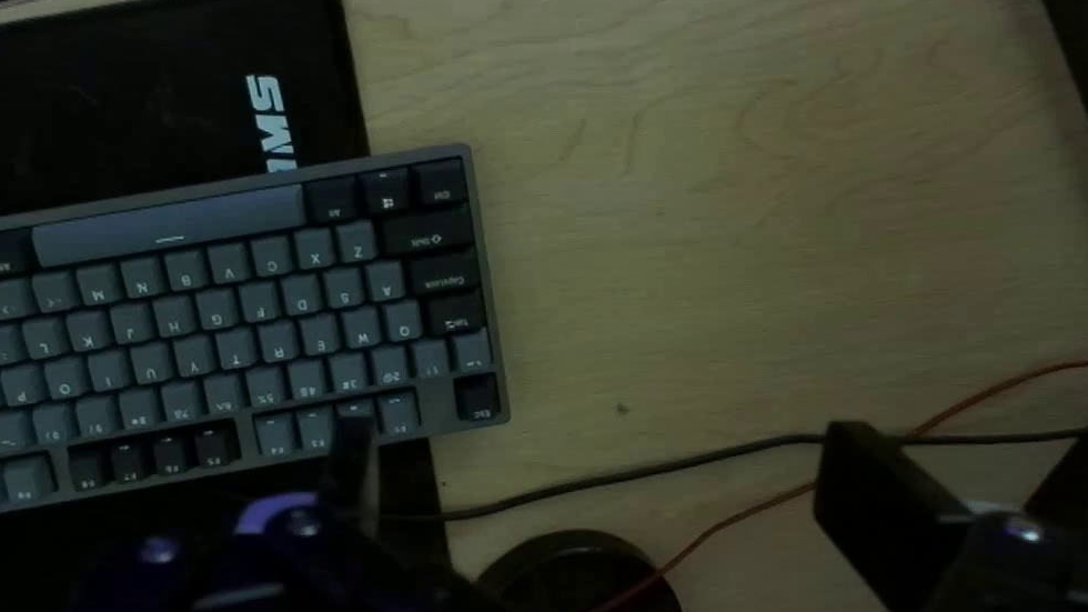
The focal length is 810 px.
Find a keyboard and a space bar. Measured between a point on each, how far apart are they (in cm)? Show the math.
Keyboard: pixel (39, 359), depth: about 36.4 cm
Space bar: pixel (267, 209), depth: about 36.0 cm
Difference in the image plane: about 12.2 cm
Depth difference = 36.4 - 36.0 = 0.4 cm
Distance = sqrt(difference in the image plane^2 + depth difference^2) = sqrt(12.2^2 + 0.4^2) = 12.2 cm
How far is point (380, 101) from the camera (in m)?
0.378
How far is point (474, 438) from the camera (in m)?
0.430
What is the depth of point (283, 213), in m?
0.360
